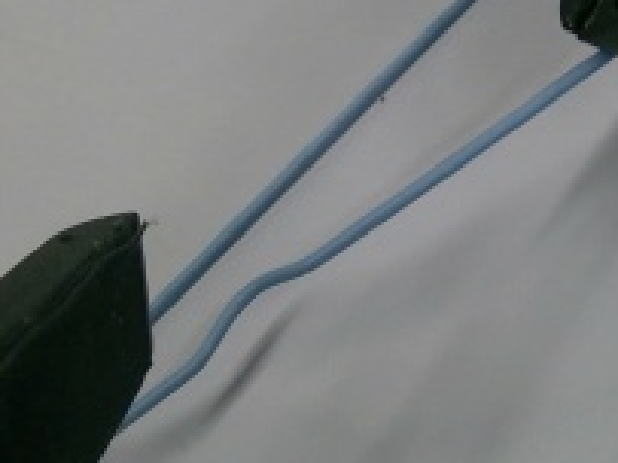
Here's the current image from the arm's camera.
does the spot at pixel x=363, y=263 sit closer to the lens than the spot at pixel x=476, y=28 does
Yes
Can you measure the spot at pixel x=558, y=50 to the spot at pixel x=476, y=28? Roughly is fine. Write numbers in words.
Three centimetres
Depth estimate for the spot at pixel x=208, y=400, please. Roughly is fine. Write numbers in words.
Nineteen centimetres
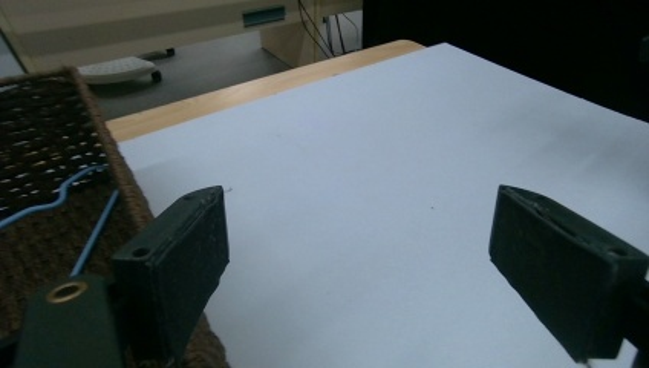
does the spot at pixel x=381, y=117 sit closer to the lens than the spot at pixel x=167, y=43 does
Yes
Can you measure the spot at pixel x=143, y=39 to the spot at pixel x=29, y=140? Roughly is fine. Write numbers in words.
One hundred nineteen centimetres
Depth estimate for the spot at pixel x=51, y=62, please. Roughly is fine. Write numbers in words.
One hundred thirteen centimetres
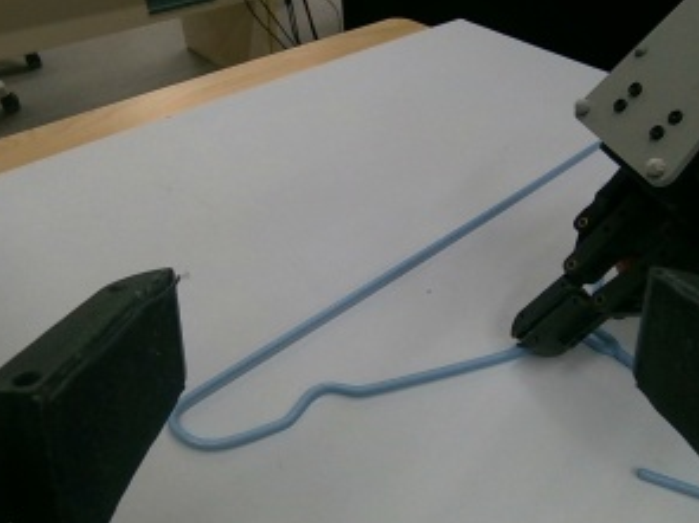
does the spot at pixel x=155, y=339 sit closer to the lens than the spot at pixel x=164, y=448 does
Yes
Can you measure the spot at pixel x=316, y=183 to the spot at pixel x=664, y=195? Roughly is fine. Write numbers in words.
Twenty-three centimetres
Depth estimate for the spot at pixel x=79, y=486, please. Roughly is fine. Write numbers in words.
Six centimetres
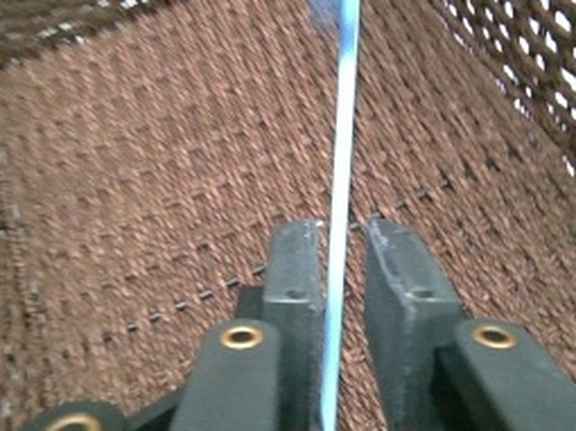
does the spot at pixel x=565, y=107 sit closer to the lens than the spot at pixel x=405, y=41 does
Yes
Can you measure the spot at pixel x=416, y=170 to the spot at pixel x=175, y=287? Roughly is fine. Write numbers in words.
Twelve centimetres
Depth estimate for the spot at pixel x=23, y=71, please. Roughly is fine. Write numbers in words.
Twenty-eight centimetres
